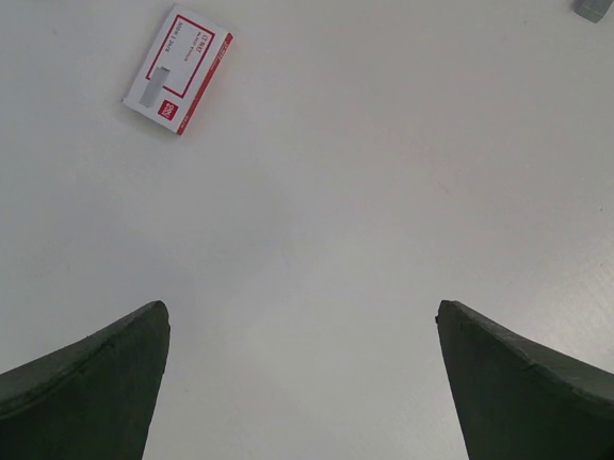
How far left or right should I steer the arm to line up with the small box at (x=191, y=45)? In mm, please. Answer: 68 millimeters to the left.
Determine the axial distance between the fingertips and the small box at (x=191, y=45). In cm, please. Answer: 19.1 centimeters.
